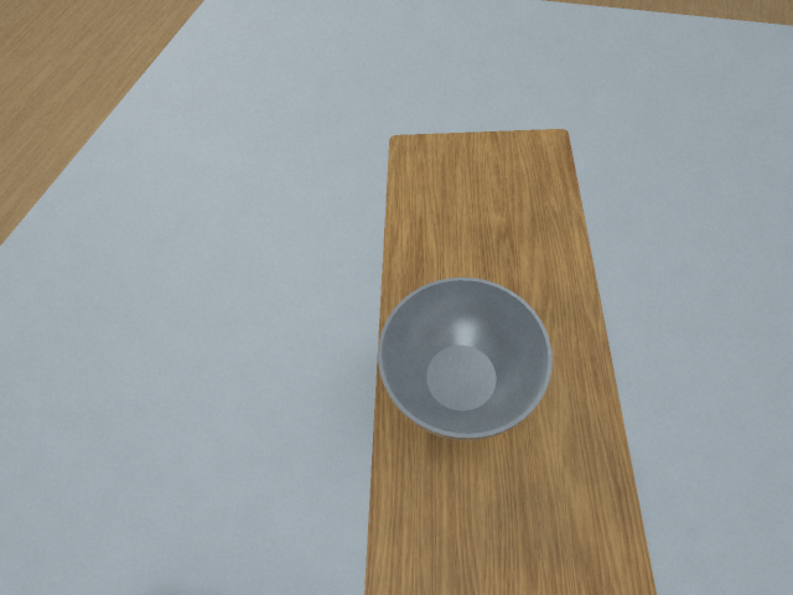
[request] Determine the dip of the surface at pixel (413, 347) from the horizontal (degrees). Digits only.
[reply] 47
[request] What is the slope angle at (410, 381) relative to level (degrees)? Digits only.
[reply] 45
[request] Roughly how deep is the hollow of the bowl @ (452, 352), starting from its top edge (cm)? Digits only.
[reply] 5.9
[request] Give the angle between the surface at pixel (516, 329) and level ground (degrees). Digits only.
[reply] 62
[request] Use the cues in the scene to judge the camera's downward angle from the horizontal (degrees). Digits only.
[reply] 60
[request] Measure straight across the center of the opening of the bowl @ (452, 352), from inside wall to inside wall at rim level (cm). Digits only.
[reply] 13.2
